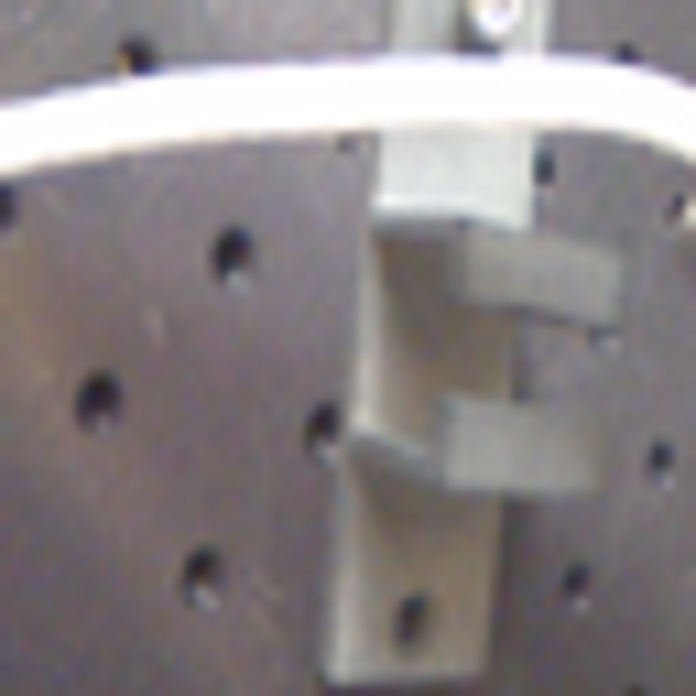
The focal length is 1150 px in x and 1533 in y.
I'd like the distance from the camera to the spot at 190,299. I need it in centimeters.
That's 15.8cm.
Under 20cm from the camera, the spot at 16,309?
yes
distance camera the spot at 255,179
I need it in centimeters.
Roughly 16.2cm.
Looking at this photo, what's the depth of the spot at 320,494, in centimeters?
Roughly 17.0cm.
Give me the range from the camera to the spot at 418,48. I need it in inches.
6.7in or so.
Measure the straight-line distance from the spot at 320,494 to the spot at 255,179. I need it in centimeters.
Looks like 3.6cm.
